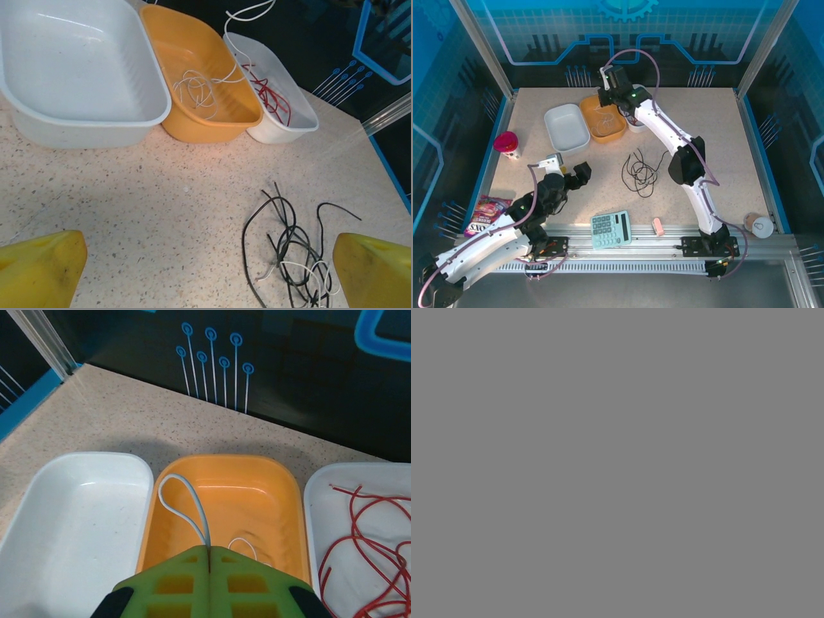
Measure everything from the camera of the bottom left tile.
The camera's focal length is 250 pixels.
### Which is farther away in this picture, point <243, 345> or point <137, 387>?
Point <137, 387>.

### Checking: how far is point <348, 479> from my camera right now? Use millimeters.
About 300 millimeters.

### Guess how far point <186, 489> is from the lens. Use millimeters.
About 346 millimeters.

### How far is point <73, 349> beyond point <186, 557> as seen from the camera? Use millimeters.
About 440 millimeters.

